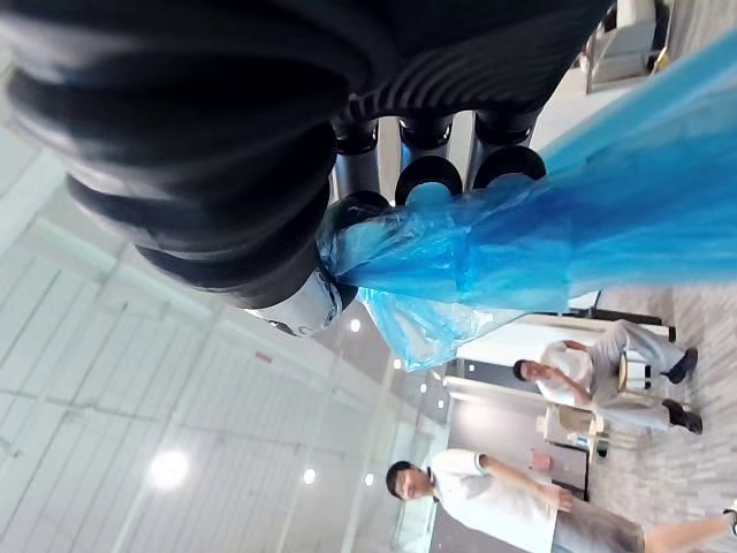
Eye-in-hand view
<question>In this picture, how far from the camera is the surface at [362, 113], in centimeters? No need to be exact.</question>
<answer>7</answer>
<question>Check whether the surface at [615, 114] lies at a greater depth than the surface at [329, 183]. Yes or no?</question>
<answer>yes</answer>
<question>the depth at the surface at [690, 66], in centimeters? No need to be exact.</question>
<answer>10</answer>
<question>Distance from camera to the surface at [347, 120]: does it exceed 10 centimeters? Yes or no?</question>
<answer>no</answer>
